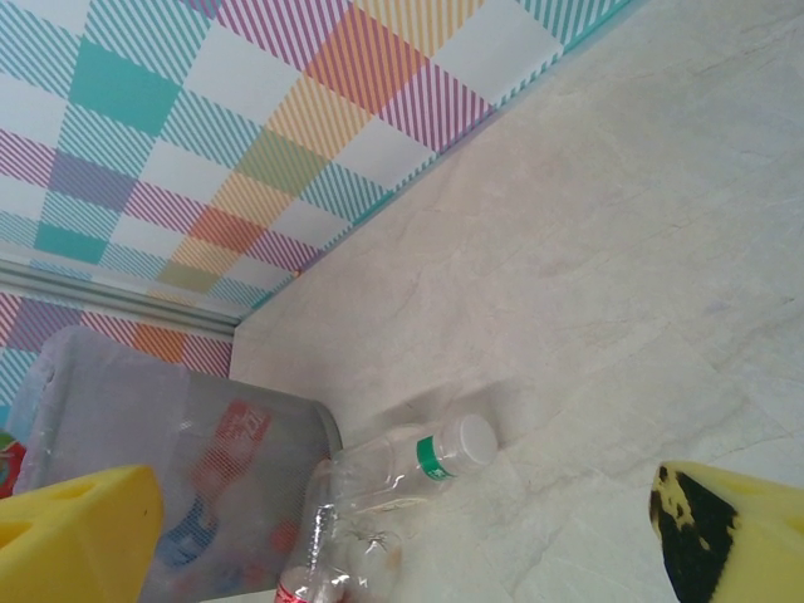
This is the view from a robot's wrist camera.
If I wanted my jaws lined up with the white-capped bottle at 411,464, how far would I slide sideways? Roughly 0.9 cm right for the white-capped bottle at 411,464.
By how much should the gripper move forward to bring its tips level with the white-capped bottle at 411,464? Around 21.9 cm to go.
